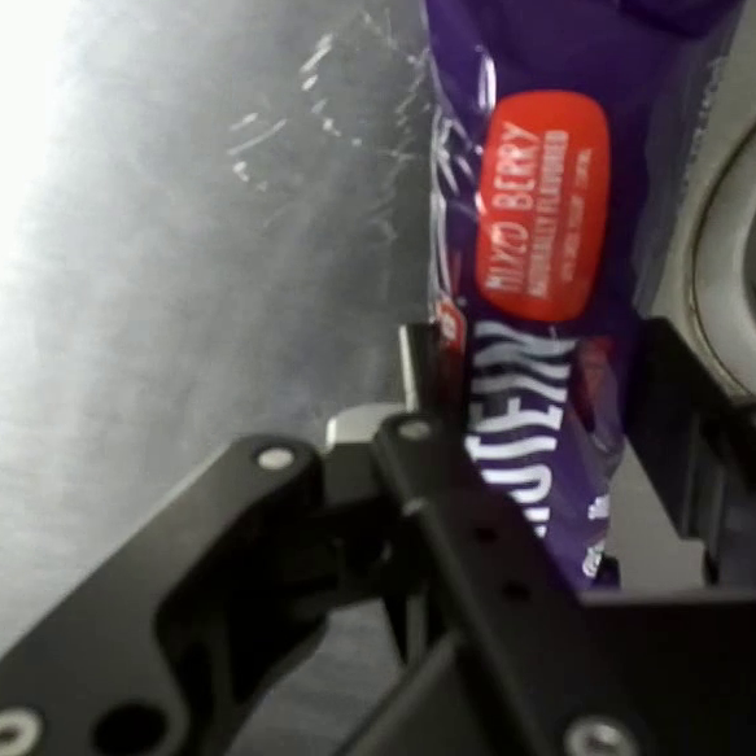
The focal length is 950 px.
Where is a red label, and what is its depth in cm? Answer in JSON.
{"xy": [543, 189], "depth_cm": 13.5}
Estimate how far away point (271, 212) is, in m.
0.19
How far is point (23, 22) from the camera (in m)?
0.17
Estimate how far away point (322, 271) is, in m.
0.20
